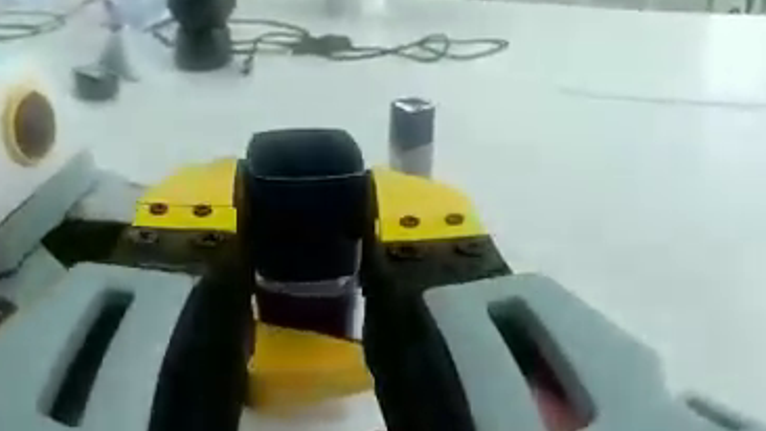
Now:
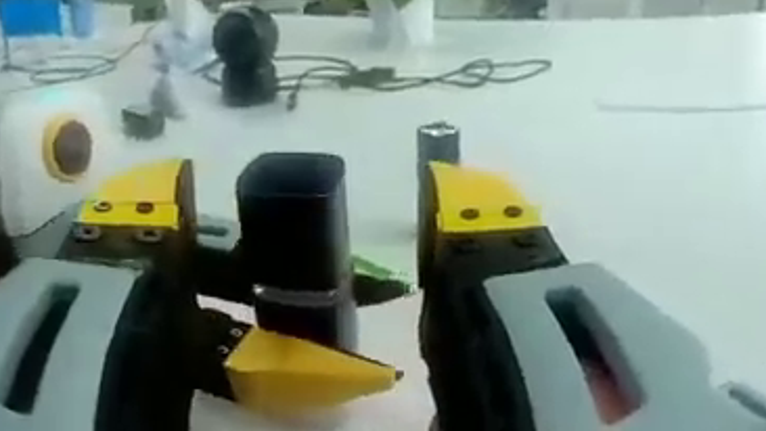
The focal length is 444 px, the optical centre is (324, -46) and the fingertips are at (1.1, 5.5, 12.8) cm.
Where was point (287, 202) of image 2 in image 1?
[297, 185]
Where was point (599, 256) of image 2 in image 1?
[546, 255]
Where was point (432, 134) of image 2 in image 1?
[406, 109]
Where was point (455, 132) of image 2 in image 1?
[430, 108]
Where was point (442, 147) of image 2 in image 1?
[417, 123]
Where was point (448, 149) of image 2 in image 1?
[423, 125]
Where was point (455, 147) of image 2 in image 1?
[429, 124]
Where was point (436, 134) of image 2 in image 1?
[410, 109]
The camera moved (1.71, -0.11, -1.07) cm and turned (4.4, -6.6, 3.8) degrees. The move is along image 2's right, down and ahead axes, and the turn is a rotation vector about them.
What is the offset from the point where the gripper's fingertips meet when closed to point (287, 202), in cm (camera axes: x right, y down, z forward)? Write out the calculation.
In image 1: (297, 185)
Lens distortion: large, but it has little effect on this depth
Corrected for the turn = (297, 185) rotated by (-4.4, 6.6, -3.8) degrees = (365, 230)
Parallax in x = 365 - 287 = 78 px
Pixels from centre = 365 - 324 = 41 px
Depth = (focal length * move right - pixels from centre * move ahead) / parallax = (444 * 1.71 - 41 * (-1.07)) / 78 = (759.24 - (-43.87)) / 78 = 803.11 / 78 = 10.3 cm
Right of the camera ~ -1.0 cm
Down from the camera ~ 6.5 cm
From the fingertips = (right, down, depth) - fingertips = (-1.0, 6.5, 10.3) - (1.1, 5.5, 12.8) = (-2.1, 1.0, -2.5) cm
Is that point where the fingertips would close? maybe
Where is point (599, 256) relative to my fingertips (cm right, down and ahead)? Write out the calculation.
In image 1: (546, 255)
Lens distortion: too large to triangulate
Depth ~ 18.1 cm
Right of the camera ~ 16.6 cm
Down from the camera ~ 18.2 cm
From the fingertips = (right, down, depth) - fingertips = (16.6, 18.2, 18.1) - (1.1, 5.5, 12.8) = (15.5, 12.7, 5.3) cm
Is that point where the fingertips would close? no
